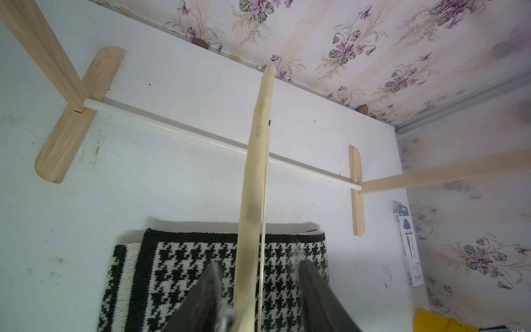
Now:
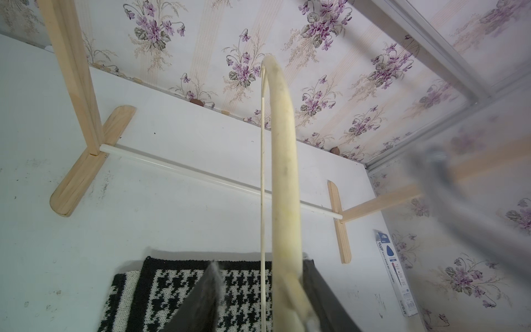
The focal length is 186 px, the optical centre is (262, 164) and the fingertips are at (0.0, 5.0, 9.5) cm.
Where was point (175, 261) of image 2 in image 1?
[178, 233]
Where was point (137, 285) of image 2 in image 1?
[139, 257]
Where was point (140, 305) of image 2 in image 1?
[143, 276]
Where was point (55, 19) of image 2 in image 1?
out of view
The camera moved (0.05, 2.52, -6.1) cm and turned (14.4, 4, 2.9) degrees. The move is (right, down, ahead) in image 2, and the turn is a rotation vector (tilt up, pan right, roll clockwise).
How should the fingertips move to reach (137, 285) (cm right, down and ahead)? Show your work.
In image 1: (139, 257)
Lens distortion: small
Without the rotation = (139, 257) rotated by (-14.4, -4, -2.9) degrees = (100, 343)
Disparity in y = 343 - 285 = 58 px
Pixels from centre = 343 - 164 = 179 px
Depth = (focal length · move down - pixels from centre · move ahead) / disparity = (186 · 2.52 - 179 · (-6.1)) / 58 = (468.72 - (-1091.9)) / 58 = 1560.62 / 58 = 26.9 cm
Right of the camera ≈ -18.0 cm
Down from the camera ≈ 16.4 cm
Offset = (right, down, depth) - fingertips = (-18.0, 16.4, 26.9) - (0.0, 5.0, 9.5) = (-18.0, 11.4, 17.4) cm
Would the fingertips close on that exact spot? no
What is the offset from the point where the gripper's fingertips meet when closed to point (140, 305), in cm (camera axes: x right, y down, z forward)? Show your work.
In image 1: (143, 276)
Lens distortion: small
Without the rotation = (143, 276) rotated by (-14.4, -4, -2.9) degrees = (101, 372)
Disparity in y = 372 - 305 = 67 px
Pixels from centre = 372 - 164 = 208 px
Depth = (focal length · move down - pixels from centre · move ahead) / disparity = (186 · 2.52 - 208 · (-6.1)) / 67 = (468.72 - (-1268.8)) / 67 = 1737.52 / 67 = 25.9 cm
Right of the camera ≈ -16.9 cm
Down from the camera ≈ 18.4 cm
Offset = (right, down, depth) - fingertips = (-16.9, 18.4, 25.9) - (0.0, 5.0, 9.5) = (-16.9, 13.4, 16.4) cm
Would the fingertips close on that exact spot? no
